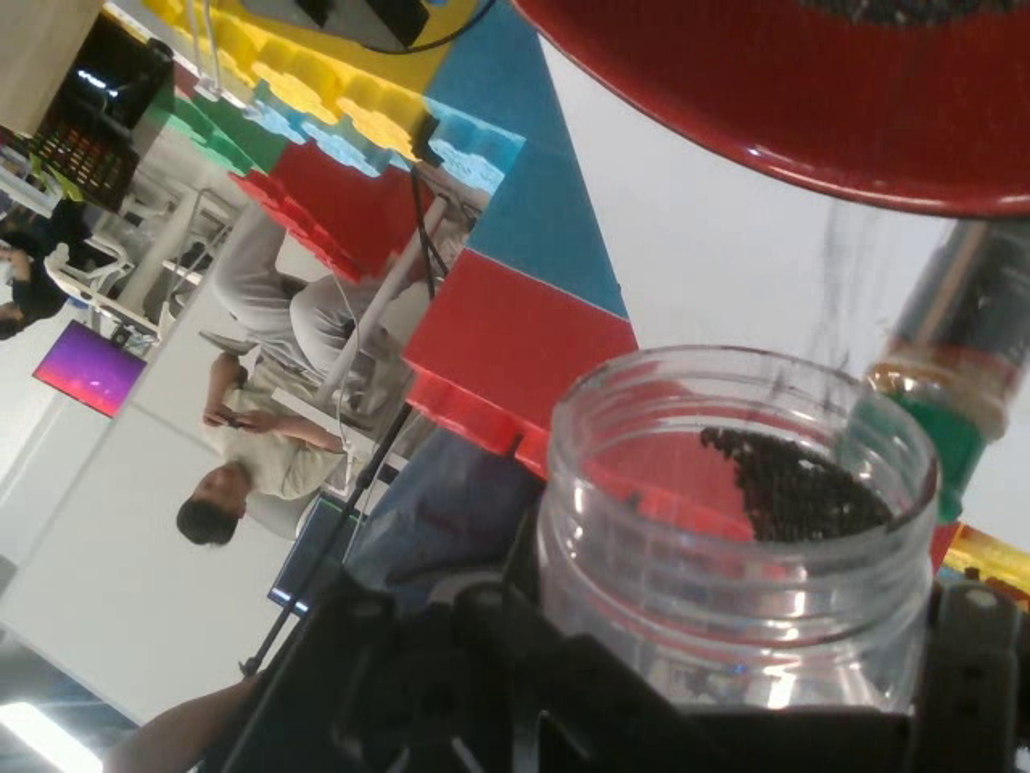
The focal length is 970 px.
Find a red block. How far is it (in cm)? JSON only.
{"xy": [502, 345], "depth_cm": 104.8}
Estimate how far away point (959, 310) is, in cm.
25.9
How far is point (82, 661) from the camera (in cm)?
314.2
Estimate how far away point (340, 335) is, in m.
2.647
